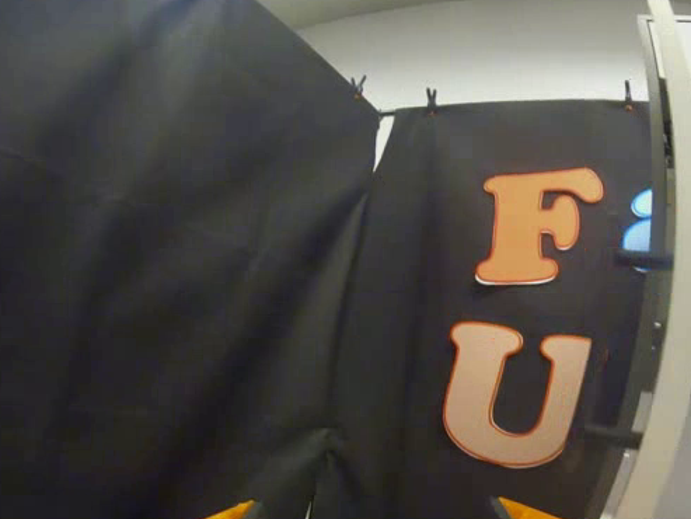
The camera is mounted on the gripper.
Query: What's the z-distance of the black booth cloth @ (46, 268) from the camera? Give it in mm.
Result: 541
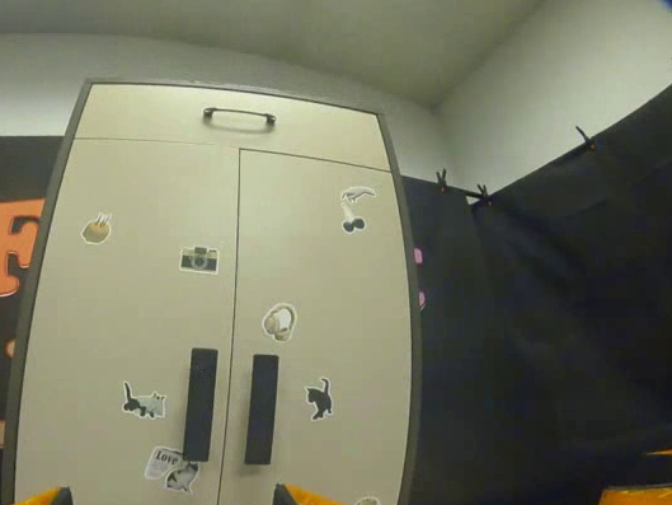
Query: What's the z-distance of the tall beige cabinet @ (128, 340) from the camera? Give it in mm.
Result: 409
